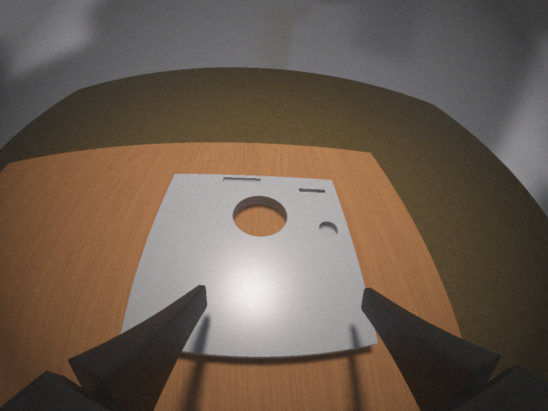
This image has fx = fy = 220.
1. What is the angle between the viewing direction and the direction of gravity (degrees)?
45 deg.
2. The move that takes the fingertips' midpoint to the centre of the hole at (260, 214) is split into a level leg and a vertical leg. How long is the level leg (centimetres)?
10.0cm.
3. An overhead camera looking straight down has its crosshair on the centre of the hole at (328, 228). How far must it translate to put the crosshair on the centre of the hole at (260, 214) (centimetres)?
7.0cm.
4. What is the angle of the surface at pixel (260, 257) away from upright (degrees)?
90 deg.
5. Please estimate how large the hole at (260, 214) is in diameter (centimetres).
5.5cm.
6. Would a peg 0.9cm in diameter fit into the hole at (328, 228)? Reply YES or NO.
YES.
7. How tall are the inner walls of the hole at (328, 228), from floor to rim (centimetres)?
0.6cm.
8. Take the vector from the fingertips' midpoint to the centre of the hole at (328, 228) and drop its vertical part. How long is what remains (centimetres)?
9.8cm.
